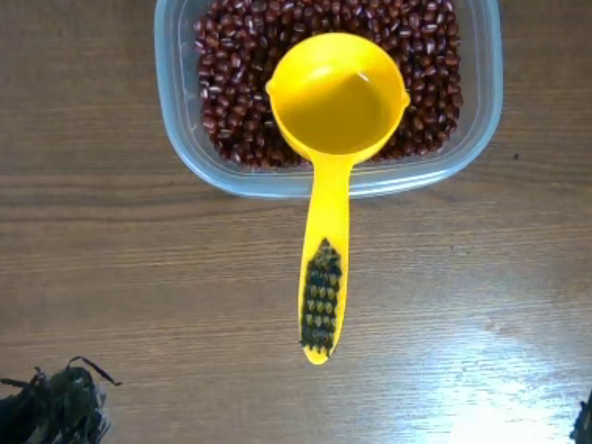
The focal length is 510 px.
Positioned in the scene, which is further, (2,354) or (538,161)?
(2,354)

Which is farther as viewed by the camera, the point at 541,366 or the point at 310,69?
the point at 541,366

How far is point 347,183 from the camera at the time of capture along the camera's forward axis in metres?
0.222

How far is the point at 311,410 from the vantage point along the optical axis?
329 mm

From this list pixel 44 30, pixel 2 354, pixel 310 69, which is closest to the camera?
pixel 310 69

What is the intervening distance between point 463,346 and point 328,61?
0.199m

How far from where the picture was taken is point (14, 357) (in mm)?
328

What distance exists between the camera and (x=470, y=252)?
1.032 feet

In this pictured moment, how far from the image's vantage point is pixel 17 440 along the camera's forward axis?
77mm

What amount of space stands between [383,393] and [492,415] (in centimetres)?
7.6

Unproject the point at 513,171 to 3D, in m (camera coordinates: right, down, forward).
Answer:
(0.138, -0.032, 0.308)

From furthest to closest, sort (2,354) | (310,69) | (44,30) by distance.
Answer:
(2,354) → (44,30) → (310,69)

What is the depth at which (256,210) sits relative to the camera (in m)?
0.314

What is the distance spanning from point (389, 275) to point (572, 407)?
15.7 centimetres

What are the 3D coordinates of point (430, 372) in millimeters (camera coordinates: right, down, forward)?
(88, 98, 324)

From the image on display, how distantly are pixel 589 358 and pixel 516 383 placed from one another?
5.3 centimetres

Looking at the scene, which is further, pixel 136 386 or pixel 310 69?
pixel 136 386

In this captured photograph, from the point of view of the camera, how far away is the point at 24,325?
32.6 centimetres

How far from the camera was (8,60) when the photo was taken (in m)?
0.307

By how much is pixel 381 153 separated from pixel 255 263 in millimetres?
107

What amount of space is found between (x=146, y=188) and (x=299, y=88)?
12.2cm

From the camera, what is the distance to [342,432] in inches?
13.01

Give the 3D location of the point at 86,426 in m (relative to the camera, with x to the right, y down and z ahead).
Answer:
(-0.038, 0.037, 0.096)
